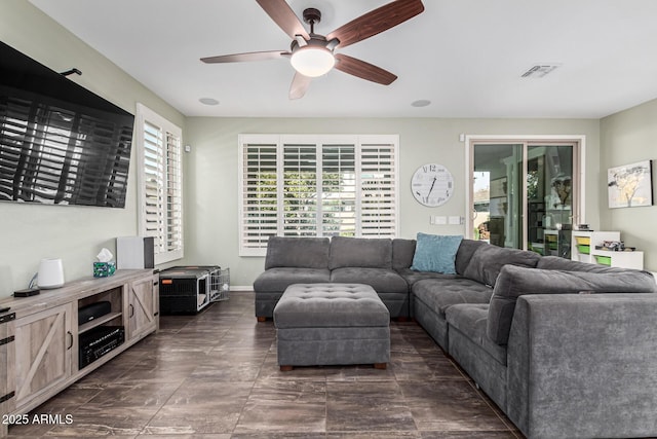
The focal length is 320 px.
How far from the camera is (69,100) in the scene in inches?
96.0

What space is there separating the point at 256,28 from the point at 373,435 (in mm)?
2993

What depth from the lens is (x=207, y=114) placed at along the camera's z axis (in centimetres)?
491

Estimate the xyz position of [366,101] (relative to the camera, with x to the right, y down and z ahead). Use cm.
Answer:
(52, -158, 432)

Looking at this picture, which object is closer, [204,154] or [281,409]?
[281,409]

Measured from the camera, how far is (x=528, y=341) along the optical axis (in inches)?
63.7

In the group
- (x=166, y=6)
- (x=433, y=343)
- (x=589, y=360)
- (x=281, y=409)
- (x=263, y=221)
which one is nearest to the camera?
(x=589, y=360)

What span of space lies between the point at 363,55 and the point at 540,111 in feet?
10.6

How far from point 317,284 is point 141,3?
2.72 meters

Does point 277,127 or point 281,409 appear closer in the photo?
point 281,409

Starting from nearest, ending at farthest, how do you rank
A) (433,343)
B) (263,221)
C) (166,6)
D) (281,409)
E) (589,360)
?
(589,360), (281,409), (166,6), (433,343), (263,221)

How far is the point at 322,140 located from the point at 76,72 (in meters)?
3.11

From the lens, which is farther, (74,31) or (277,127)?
(277,127)

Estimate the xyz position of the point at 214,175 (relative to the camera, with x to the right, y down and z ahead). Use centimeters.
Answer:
(-178, -68, 501)

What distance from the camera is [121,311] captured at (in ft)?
9.16

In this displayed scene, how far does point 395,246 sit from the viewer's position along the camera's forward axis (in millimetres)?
4379

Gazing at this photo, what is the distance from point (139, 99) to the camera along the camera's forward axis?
374 centimetres

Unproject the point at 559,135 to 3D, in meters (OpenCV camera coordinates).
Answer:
(3.65, -1.33, 5.09)

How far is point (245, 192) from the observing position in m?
5.00

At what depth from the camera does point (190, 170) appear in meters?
5.00

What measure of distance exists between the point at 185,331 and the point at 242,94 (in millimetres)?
2859

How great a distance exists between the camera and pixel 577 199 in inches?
202

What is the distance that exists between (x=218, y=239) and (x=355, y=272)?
7.74 feet
